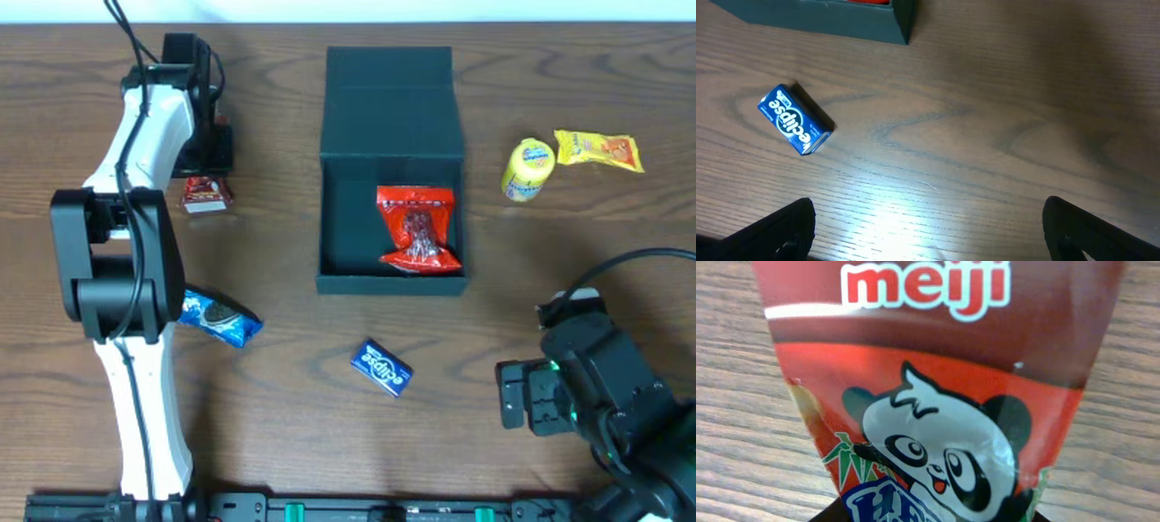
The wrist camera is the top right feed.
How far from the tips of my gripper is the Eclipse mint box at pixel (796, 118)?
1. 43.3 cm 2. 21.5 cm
2.
